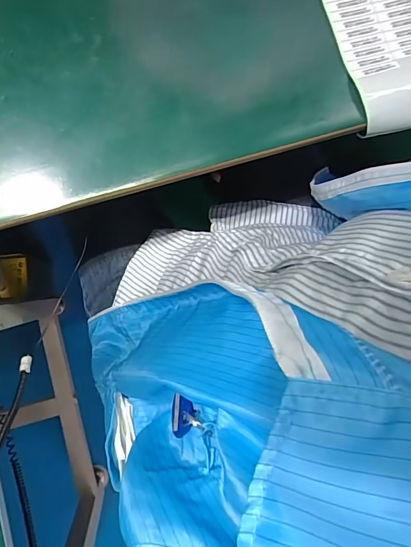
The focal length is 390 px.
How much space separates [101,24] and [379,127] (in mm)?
319

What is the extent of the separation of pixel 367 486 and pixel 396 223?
197 millimetres

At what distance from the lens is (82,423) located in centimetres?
96.1

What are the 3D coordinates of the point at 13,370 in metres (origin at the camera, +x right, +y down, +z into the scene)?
(-0.435, 0.212, 0.840)

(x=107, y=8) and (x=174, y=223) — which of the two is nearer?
(x=107, y=8)

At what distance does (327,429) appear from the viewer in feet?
0.517

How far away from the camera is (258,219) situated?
575mm

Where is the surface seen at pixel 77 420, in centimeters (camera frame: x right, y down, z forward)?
(-32.1, 34.7, 95.5)

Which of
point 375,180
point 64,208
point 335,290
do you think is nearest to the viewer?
point 335,290

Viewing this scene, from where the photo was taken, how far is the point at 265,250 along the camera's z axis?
410 mm

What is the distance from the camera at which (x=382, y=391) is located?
0.155 m

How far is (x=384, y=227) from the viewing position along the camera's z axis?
294mm

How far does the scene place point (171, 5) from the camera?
0.384m

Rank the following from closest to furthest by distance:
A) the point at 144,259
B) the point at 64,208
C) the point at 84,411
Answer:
the point at 64,208 < the point at 144,259 < the point at 84,411

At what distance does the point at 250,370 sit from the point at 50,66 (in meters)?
0.360

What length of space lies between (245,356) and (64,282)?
0.929m

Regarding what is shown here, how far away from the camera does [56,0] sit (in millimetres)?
364

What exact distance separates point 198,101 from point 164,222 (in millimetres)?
305

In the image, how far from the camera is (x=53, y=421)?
36.83 inches

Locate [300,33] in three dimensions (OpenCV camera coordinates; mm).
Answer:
(97, -257, 398)

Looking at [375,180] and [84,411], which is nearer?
[375,180]

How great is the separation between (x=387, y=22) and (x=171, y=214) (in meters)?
0.397

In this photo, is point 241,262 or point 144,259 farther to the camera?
point 144,259
